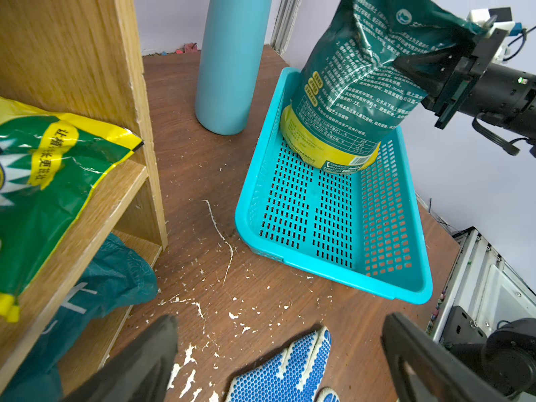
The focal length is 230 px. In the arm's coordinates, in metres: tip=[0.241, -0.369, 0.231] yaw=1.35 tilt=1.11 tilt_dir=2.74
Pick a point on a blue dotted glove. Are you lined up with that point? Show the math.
Blue dotted glove: at (285, 380)
Spot straight below the gripper: (212, 351)
Gap right in the picture ~ 0.086 m
Gap up in the picture ~ -0.026 m
Picture right, in the arm's axes = (cos(yaw), sin(yaw)) = (cos(1.35), sin(1.35)) = (0.219, 0.976)
Picture up, in the arm's axes = (-sin(yaw), cos(yaw)) = (-0.976, 0.219)
Move = gap right * picture right + gap up * picture up = 0.086 * (0.219, 0.976) + (-0.026) * (-0.976, 0.219) = (0.044, 0.078) m
New position = tip + move = (0.241, -0.369) + (0.044, 0.078) = (0.285, -0.291) m
Length of the move = sqrt(0.044**2 + 0.078**2) = 0.090 m
Lined up (within 0.02 m)? 0.090 >= 0.02, so no
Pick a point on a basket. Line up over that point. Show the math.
Basket: at (337, 225)
Spot straight below the gripper: (212, 351)
Gap right in the picture ~ 0.197 m
Gap up in the picture ~ 0.187 m
Picture right, in the arm's axes = (cos(yaw), sin(yaw)) = (cos(1.35), sin(1.35)) = (0.219, 0.976)
Picture up, in the arm's axes = (-sin(yaw), cos(yaw)) = (-0.976, 0.219)
Move = gap right * picture right + gap up * picture up = 0.197 * (0.219, 0.976) + 0.187 * (-0.976, 0.219) = (-0.139, 0.233) m
New position = tip + move = (0.241, -0.369) + (-0.139, 0.233) = (0.102, -0.136) m
Length of the move = sqrt((-0.139)**2 + 0.233**2) = 0.271 m
Lined up before moving (within 0.02 m)? 0.271 >= 0.02, so no
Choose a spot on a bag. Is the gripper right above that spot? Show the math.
Bag: at (352, 98)
Spot straight below the gripper: (212, 351)
Gap right in the picture ~ 0.134 m
Gap up in the picture ~ 0.283 m
Picture right, in the arm's axes = (cos(yaw), sin(yaw)) = (cos(1.35), sin(1.35)) = (0.219, 0.976)
Picture up, in the arm's axes = (-sin(yaw), cos(yaw)) = (-0.976, 0.219)
Move = gap right * picture right + gap up * picture up = 0.134 * (0.219, 0.976) + 0.283 * (-0.976, 0.219) = (-0.247, 0.193) m
New position = tip + move = (0.241, -0.369) + (-0.247, 0.193) = (-0.006, -0.176) m
Length of the move = sqrt((-0.247)**2 + 0.193**2) = 0.313 m
Lined up (within 0.02 m)? 0.313 >= 0.02, so no
